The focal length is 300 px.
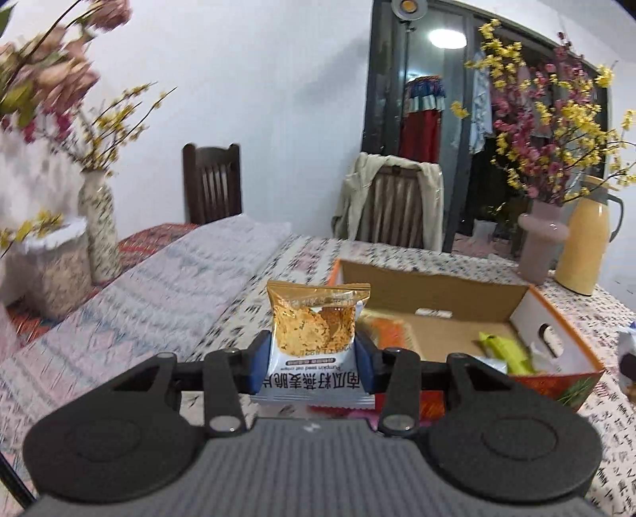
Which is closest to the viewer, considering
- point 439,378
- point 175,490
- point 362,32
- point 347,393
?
point 175,490

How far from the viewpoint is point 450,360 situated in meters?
0.092

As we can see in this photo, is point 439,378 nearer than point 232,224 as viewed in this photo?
Yes

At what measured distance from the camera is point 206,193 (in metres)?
0.986

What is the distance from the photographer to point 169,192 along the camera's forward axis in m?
0.798

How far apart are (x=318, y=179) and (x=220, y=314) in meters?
1.674

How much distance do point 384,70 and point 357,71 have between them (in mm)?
205

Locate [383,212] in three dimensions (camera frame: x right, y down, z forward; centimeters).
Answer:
(35.2, -25.9, 144.5)

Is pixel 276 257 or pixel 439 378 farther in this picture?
pixel 276 257

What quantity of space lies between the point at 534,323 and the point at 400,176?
3.859ft

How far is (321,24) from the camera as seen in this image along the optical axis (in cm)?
153.1

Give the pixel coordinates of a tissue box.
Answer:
(52, 263)

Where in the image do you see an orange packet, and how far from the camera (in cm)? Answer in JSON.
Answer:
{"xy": [392, 332], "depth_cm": 34.5}

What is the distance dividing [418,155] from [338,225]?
1.878 ft

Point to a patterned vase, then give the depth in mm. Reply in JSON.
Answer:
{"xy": [99, 231], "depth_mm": 396}

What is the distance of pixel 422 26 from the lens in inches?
62.81

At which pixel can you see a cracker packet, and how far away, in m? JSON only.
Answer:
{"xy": [316, 334], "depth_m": 0.147}

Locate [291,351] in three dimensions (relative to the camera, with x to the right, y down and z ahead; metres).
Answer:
(-0.011, 0.043, 0.141)

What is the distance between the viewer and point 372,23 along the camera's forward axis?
1.584 meters

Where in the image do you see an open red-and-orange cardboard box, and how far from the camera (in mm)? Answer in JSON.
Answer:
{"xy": [537, 314], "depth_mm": 347}

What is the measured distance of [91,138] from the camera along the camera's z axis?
0.352 metres

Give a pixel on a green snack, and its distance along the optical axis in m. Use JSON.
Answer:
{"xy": [505, 350], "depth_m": 0.306}

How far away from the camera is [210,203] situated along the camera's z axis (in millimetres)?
1009
